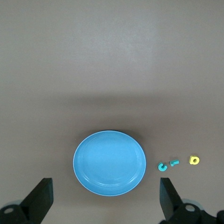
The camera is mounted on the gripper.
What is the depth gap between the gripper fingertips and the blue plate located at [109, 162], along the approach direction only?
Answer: Around 34.3 cm forward.
